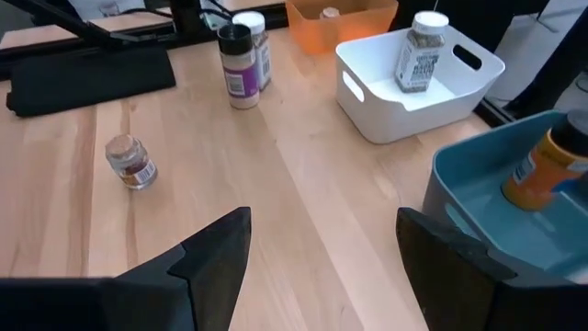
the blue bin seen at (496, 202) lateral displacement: 222 millimetres to the right
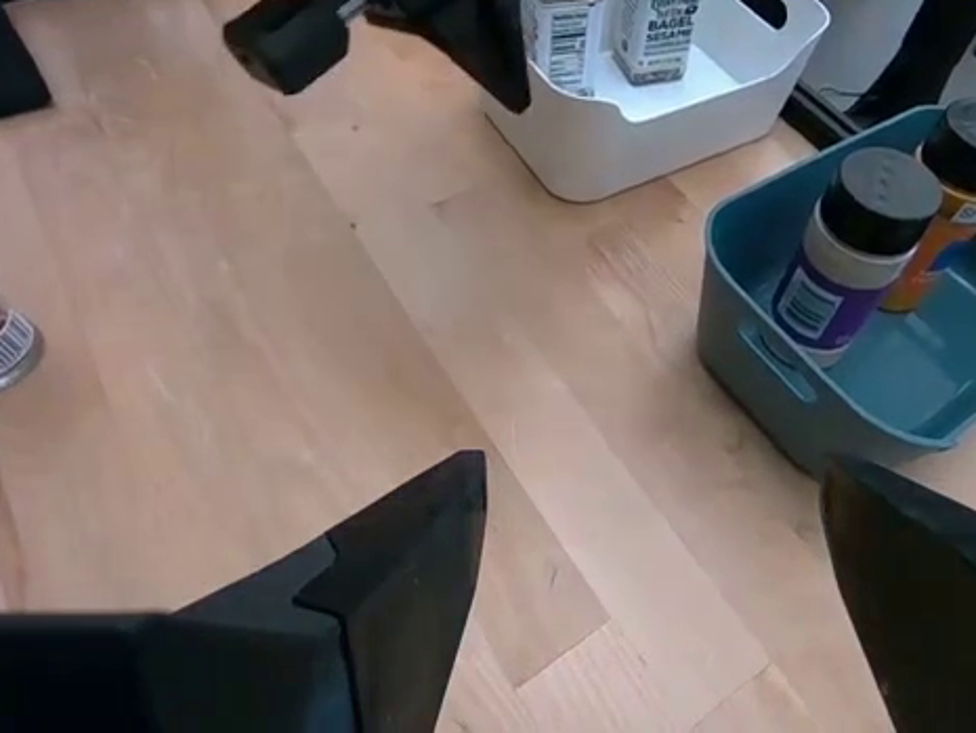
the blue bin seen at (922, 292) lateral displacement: 172 millimetres to the right
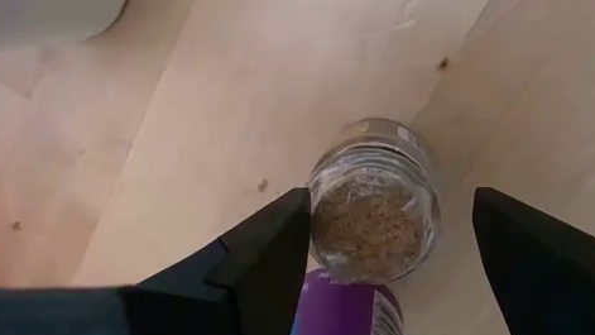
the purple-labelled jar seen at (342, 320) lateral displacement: 13 millimetres to the left
